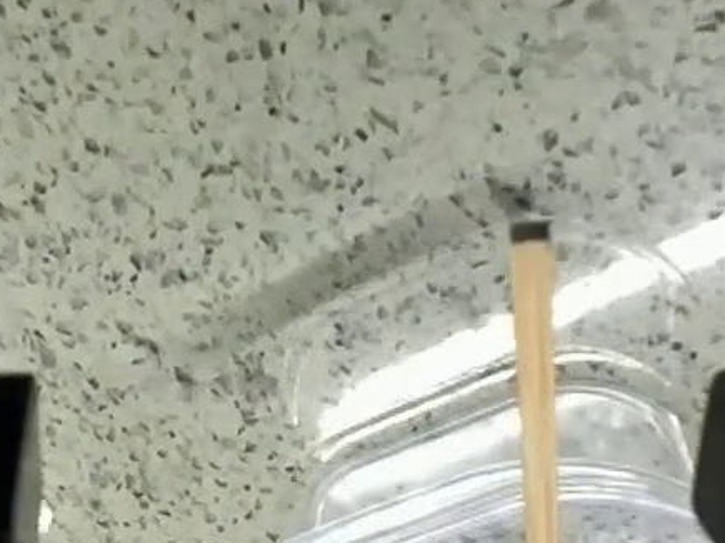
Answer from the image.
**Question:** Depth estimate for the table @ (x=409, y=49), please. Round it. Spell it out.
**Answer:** Twenty-seven centimetres.

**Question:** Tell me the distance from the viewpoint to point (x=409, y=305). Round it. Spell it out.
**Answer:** Thirty centimetres.

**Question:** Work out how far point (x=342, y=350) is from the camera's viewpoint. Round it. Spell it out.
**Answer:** Thirty-one centimetres.

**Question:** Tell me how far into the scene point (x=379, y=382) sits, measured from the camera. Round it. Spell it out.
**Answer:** Thirty-one centimetres.

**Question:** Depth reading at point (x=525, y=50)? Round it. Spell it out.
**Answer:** Twenty-seven centimetres.

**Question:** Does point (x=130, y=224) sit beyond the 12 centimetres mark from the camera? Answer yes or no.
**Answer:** Yes.

